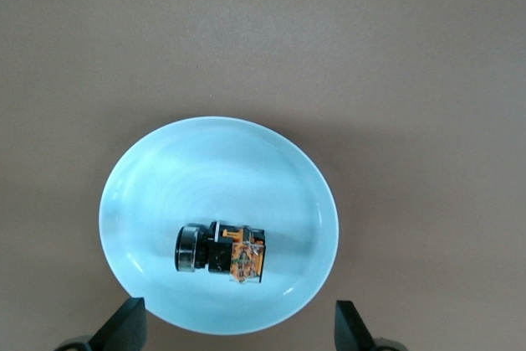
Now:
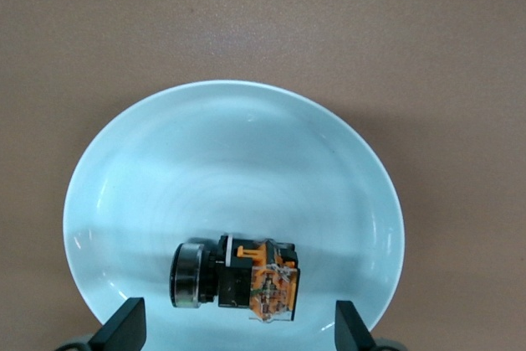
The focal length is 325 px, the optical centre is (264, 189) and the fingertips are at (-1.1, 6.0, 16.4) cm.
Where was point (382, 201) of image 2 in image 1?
[324, 201]
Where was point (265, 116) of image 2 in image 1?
[245, 139]
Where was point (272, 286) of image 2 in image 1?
[246, 257]
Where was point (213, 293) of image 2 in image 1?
[205, 261]
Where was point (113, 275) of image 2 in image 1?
[132, 247]
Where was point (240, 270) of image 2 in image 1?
[224, 244]
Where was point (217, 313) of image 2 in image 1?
[207, 276]
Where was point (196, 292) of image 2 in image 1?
[193, 261]
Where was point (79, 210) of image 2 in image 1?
[110, 201]
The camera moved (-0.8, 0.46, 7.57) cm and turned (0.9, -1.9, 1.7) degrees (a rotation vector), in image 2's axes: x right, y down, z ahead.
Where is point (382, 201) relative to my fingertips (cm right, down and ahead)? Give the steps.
Match in image 1: (324, 201)
Lens distortion: small
With the camera's turn undone = (324, 201) rotated by (-0.9, 1.9, -1.7) degrees = (336, 204)
Shift in x = 336 - 382 = -46 px
Pixels from centre = 336 - 264 = 72 px
Depth = (focal length * move right - pixels from centre * move ahead) / shift = (325 * (-0.8) - 72 * 7.57) / (-46) = (-260 - 545.04) / (-46) = -805.04 / (-46) = 17.5 cm
Right of the camera = (x - centre x) * depth / focal length = (382 - 264) * 17.5 / 325 = 6.4 cm
Down from the camera = (y - centre y) * depth / focal length = (201 - 189) * 17.5 / 325 = 0.6 cm
From the fingertips = (right, down, depth) - fingertips = (6.4, 0.6, 17.5) - (-1.1, 6.0, 16.4) = (7.5, -5.4, 1.1) cm
Between the fingers? no
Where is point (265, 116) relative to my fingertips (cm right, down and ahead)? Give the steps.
Match in image 1: (245, 139)
Lens distortion: small
With the camera's turn undone = (245, 139) rotated by (-0.9, 1.9, -1.7) degrees = (254, 145)
Shift in y = 145 - 116 = 29 px
Pixels from centre = 145 - 189 = -44 px
Depth = (focal length * move down - pixels from centre * move ahead) / shift = (325 * 0.46 - (-44) * 7.57) / 29 = (149.5 - (-333.08)) / 29 = 482.58 / 29 = 16.6 cm
Right of the camera = (x - centre x) * depth / focal length = (265 - 264) * 16.6 / 325 = 0.1 cm
Down from the camera = (y - centre y) * depth / focal length = (116 - 189) * 16.6 / 325 = -3.7 cm
From the fingertips = (right, down, depth) - fingertips = (0.1, -3.7, 16.6) - (-1.1, 6.0, 16.4) = (1.2, -9.7, 0.2) cm
Between the fingers? no
